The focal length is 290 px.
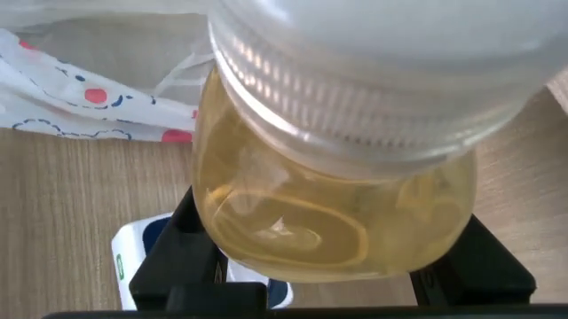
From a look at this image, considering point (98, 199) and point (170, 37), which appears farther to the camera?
point (170, 37)

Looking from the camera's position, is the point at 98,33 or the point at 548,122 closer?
the point at 548,122

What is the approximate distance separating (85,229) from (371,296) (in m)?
0.299

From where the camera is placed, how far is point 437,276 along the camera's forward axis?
0.076 meters

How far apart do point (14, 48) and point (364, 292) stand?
0.378m

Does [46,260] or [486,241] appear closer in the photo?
[486,241]

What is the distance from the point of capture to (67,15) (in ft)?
0.927

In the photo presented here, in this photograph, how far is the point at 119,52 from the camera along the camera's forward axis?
30.4 centimetres

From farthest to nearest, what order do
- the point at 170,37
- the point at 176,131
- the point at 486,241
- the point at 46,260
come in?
1. the point at 170,37
2. the point at 176,131
3. the point at 46,260
4. the point at 486,241

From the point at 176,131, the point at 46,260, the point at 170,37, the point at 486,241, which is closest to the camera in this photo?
the point at 486,241

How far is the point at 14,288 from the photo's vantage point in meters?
0.187

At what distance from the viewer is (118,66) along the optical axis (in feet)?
0.972

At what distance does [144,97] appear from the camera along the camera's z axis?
8.56 inches

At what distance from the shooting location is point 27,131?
9.02 inches

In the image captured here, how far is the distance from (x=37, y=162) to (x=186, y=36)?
0.216 m

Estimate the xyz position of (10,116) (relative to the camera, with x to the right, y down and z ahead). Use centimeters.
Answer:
(-20.3, -3.1, 21.3)

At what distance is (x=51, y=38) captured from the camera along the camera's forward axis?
0.881ft

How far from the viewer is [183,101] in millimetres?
313

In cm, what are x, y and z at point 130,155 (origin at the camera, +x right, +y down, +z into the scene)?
(-14.1, -0.3, 26.5)

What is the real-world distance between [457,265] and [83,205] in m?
0.256

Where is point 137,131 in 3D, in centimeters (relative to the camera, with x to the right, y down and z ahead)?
(-12.8, -2.3, 25.1)

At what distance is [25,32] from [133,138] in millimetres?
135

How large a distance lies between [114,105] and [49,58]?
0.158 feet
